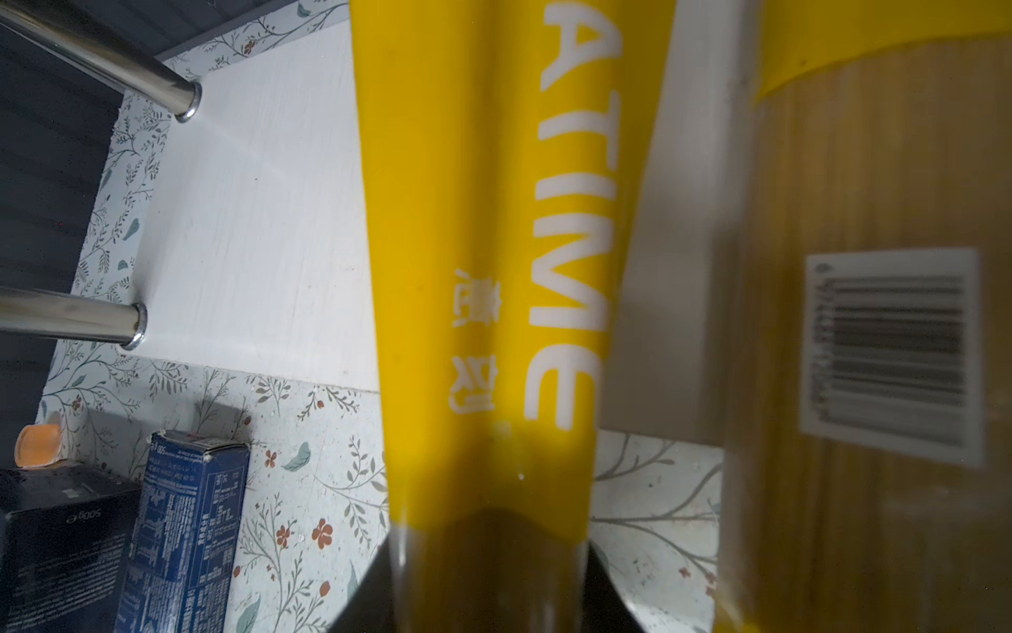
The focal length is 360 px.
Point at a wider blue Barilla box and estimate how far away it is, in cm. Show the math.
Pixel: (174, 598)
Edges: (134, 529), (235, 547)
Size in the image = √((235 − 134)² + (547 − 529)²) = 103 px
Physical size ≈ 6.9 cm
Distance from the camera = focal length × physical size ÷ size in the image = 360 × 6.9 ÷ 103 = 24.1 cm
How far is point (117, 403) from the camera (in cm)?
34.8
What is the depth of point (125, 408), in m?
0.341
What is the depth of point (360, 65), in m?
0.073
